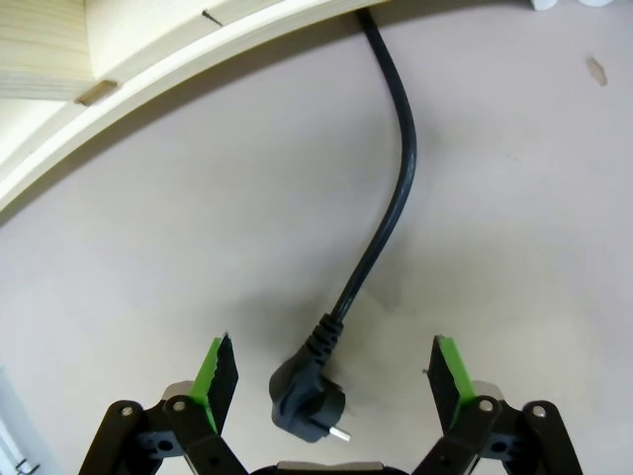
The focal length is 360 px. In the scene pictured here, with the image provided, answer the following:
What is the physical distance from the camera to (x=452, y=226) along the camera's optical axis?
162 mm

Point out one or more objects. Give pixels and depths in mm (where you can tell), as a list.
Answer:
- plug (307, 391): 167 mm
- cable (401, 178)

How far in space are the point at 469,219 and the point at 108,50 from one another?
0.173m

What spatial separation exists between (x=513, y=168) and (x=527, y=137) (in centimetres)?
1.7

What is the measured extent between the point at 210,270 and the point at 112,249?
0.256 feet

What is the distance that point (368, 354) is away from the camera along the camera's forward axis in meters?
0.186

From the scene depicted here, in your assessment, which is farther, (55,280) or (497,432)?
(55,280)

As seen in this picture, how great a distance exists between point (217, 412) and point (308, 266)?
0.299 ft

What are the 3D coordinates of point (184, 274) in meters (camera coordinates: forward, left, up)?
(0.201, 0.078, -0.016)

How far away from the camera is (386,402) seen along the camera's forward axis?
0.190 m

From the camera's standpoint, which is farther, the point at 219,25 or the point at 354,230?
the point at 354,230

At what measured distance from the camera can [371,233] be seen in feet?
0.562

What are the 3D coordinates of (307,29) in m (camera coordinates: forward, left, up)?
(0.156, 0.005, 0.108)

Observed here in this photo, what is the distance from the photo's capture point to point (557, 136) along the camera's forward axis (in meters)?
0.140

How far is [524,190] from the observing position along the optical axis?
15.0 cm

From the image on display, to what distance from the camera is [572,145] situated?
139 mm

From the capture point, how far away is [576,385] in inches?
6.34

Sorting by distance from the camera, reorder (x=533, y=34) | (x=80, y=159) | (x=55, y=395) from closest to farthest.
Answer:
(x=533, y=34) → (x=80, y=159) → (x=55, y=395)
